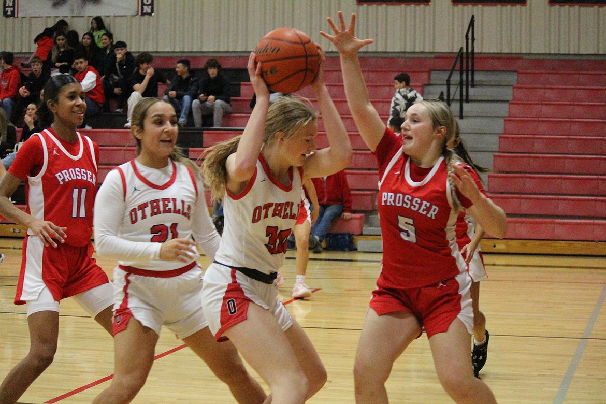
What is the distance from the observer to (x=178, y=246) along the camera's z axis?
2736 mm

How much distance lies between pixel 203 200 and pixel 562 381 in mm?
2500

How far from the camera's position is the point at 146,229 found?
3016mm

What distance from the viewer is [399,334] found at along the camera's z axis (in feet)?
9.47

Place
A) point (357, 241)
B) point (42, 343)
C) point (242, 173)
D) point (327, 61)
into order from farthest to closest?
1. point (327, 61)
2. point (357, 241)
3. point (42, 343)
4. point (242, 173)

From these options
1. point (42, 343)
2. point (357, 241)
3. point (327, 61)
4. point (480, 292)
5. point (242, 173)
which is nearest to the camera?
point (242, 173)

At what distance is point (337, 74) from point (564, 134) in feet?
13.9

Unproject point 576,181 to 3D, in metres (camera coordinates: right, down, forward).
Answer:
(4.02, -0.31, 10.59)

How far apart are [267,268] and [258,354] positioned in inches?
14.8

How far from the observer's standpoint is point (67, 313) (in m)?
6.30

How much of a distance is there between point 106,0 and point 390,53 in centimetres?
586

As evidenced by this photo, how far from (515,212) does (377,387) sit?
8122 millimetres

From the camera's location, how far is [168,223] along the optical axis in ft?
9.96

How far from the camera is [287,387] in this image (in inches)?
98.0

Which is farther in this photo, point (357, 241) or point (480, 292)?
point (357, 241)

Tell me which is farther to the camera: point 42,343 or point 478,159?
point 478,159

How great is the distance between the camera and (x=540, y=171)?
1091cm

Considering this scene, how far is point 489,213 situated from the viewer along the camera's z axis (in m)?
2.81

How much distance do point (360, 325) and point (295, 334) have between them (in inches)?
118

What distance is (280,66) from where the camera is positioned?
2812mm

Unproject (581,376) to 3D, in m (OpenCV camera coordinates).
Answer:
(1.69, 1.06, 4.36)

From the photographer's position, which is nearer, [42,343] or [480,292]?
[42,343]

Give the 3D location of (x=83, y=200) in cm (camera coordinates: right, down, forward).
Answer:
(-108, -1, 353)
